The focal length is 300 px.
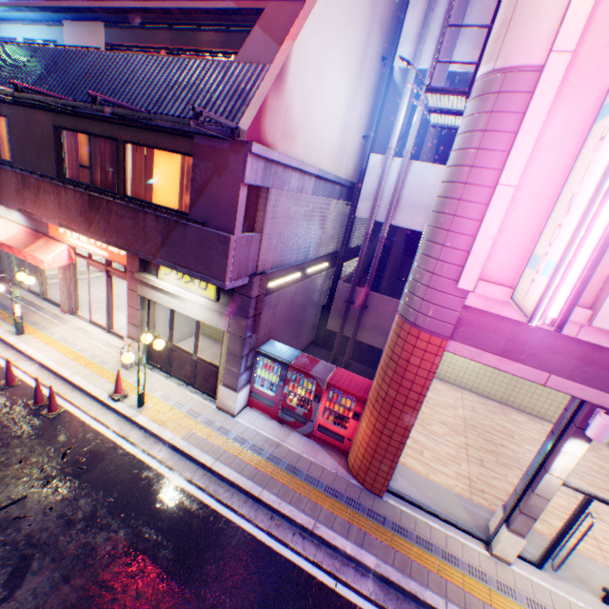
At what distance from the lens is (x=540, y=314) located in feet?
12.8

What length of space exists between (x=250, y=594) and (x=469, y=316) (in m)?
6.47

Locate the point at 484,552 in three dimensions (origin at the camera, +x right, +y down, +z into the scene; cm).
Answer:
(405, 557, 684)

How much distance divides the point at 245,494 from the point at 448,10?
36.0 feet

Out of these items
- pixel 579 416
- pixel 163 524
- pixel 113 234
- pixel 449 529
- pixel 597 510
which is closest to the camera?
pixel 579 416

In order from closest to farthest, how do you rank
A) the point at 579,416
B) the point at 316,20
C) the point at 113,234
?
the point at 579,416 → the point at 316,20 → the point at 113,234

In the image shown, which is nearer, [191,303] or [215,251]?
[215,251]

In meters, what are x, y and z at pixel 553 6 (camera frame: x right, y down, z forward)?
(3.55, -4.26, 4.34)

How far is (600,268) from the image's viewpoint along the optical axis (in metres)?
4.83

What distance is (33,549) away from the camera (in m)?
5.43

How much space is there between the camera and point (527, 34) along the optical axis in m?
4.55

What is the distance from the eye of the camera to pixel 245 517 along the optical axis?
22.0 ft

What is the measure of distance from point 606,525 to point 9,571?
13.5m

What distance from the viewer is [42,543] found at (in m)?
5.53

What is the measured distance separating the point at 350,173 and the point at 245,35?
17.8 ft

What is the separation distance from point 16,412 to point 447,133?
1792 centimetres

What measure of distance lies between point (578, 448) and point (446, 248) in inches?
174

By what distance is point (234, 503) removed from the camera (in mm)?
6898

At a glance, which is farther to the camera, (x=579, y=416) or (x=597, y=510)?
(x=597, y=510)

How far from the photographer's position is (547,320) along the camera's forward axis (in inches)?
149

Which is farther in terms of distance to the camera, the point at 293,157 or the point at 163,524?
the point at 293,157

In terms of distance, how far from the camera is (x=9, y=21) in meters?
12.2

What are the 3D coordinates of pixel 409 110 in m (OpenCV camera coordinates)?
(6.11, -11.25, 17.69)
